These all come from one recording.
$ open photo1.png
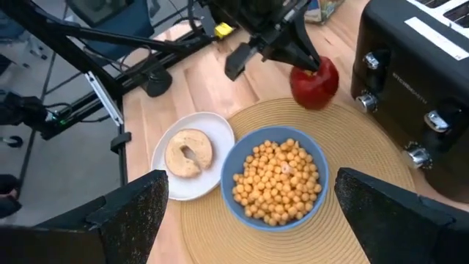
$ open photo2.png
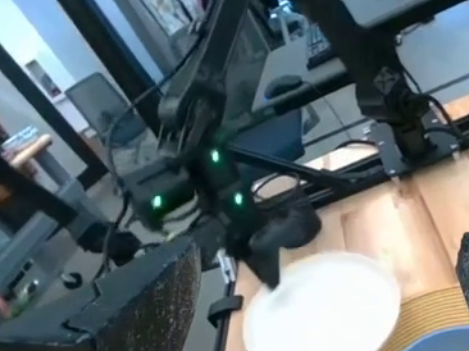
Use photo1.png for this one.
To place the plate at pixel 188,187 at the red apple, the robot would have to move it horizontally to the right in the image.
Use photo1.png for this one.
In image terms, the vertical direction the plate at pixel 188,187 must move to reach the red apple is up.
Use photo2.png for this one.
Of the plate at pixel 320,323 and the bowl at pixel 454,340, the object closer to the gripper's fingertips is the bowl.
